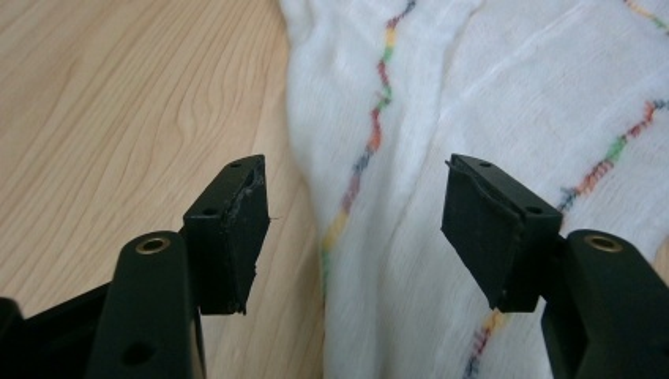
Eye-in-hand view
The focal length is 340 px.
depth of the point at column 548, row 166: 134 millimetres
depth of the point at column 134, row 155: 148 millimetres
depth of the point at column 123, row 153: 149 millimetres
